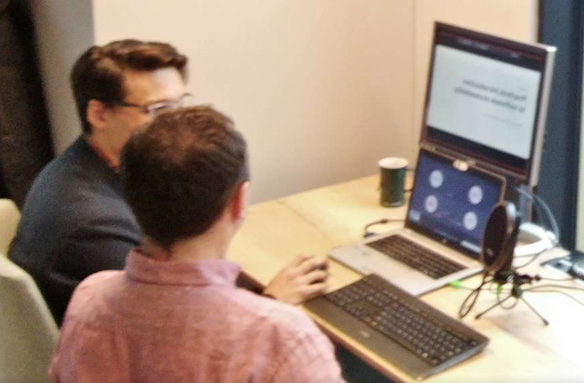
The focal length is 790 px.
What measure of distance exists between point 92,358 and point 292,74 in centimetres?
142

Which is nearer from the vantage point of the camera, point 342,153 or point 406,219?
point 406,219

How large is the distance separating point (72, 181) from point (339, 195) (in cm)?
89

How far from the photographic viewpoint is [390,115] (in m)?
2.64

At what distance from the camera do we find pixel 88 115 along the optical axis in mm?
1835

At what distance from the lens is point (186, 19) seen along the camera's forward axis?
219 cm

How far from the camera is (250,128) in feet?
7.91

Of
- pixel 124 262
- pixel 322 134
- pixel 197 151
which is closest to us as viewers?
pixel 197 151

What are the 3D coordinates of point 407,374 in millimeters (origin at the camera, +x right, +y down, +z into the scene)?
(210, 332, 1424)

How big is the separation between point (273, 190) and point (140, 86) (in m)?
0.81

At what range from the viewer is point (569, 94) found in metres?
2.17

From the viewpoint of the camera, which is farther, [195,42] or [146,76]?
[195,42]

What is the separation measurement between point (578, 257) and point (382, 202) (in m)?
0.59

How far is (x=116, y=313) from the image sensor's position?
1174 millimetres

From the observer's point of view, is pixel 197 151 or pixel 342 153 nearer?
pixel 197 151

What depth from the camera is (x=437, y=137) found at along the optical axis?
1.96 meters

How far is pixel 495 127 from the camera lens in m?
1.79

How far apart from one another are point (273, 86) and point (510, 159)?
0.88m

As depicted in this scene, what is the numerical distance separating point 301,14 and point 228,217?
1.31 metres

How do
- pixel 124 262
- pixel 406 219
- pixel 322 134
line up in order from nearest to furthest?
pixel 124 262
pixel 406 219
pixel 322 134

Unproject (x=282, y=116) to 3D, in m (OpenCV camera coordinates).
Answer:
(-0.03, -0.23, 2.46)

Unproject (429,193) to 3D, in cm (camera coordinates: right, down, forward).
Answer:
(35, 0, 198)

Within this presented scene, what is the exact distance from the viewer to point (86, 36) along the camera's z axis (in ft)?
7.08
